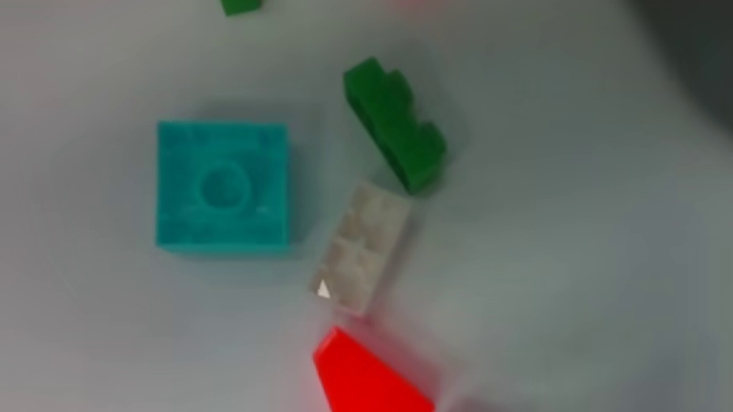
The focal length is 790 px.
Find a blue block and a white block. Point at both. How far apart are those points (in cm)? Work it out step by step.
Blue block: at (222, 198), depth ≈ 19.9 cm
White block: at (361, 247), depth ≈ 19.8 cm
Offset across the image ≈ 3.7 cm
Depth offset = 19.9 - 19.8 = 0.1 cm
Straight-line distance = √(offset across the image² + depth offset²) = √(3.7² + 0.1²) = 3.7 cm
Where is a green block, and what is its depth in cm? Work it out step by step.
Position in the image: (413, 147)
Edge pixels: (360, 64), (435, 180)
Size in the image = √((435 - 360)² + (180 - 64)²) = 138 px
Actual size ≈ 3.4 cm
Depth = focal length · actual size / size in the image = 790 · 3.4 / 138 = 19.5 cm
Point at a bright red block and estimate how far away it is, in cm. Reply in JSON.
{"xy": [379, 408], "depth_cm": 19.1}
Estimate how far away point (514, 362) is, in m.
0.205
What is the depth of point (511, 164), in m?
0.213
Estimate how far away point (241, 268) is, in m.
0.206
